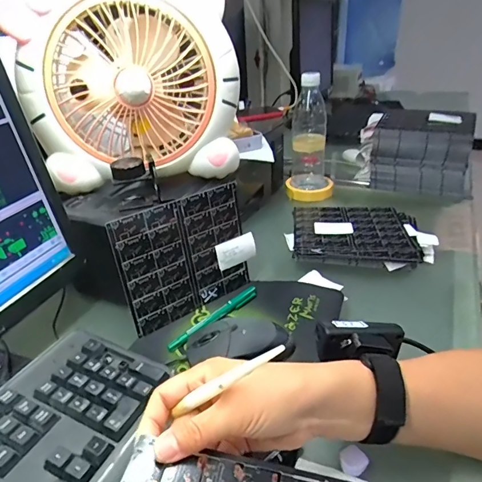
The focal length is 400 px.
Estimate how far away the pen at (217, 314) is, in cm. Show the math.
Edges: (168, 349), (256, 289)
Actual size across the line of sight ~ 13.0 cm
Apparent size = sqrt((256 - 168)**2 + (349 - 289)**2) = 107 px
Depth = focal length * actual size / apparent size = 400 * 13.0 / 107 = 48.6 cm
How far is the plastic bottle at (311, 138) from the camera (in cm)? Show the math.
Edges: (309, 72), (308, 190)
Actual size across the line of sight ~ 23.3 cm
Apparent size = sqrt((309 - 308)**2 + (190 - 72)**2) = 118 px
Depth = focal length * actual size / apparent size = 400 * 23.3 / 118 = 79.0 cm
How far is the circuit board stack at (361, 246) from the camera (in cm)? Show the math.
Edges: (293, 245), (421, 248)
Actual size across the line of sight ~ 20.2 cm
Apparent size = sqrt((421 - 293)**2 + (248 - 245)**2) = 128 px
Depth = focal length * actual size / apparent size = 400 * 20.2 / 128 = 63.1 cm
